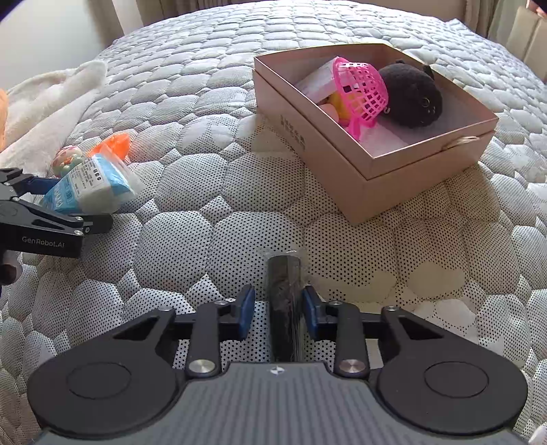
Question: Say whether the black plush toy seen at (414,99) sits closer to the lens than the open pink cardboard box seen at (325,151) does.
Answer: no

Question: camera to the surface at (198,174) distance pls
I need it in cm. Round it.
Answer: 23

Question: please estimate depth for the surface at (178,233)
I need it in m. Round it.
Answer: 0.20

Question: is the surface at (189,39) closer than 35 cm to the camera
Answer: no

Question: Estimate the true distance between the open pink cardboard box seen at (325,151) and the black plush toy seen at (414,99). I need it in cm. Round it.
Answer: 13

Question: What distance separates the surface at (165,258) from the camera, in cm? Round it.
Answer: 19

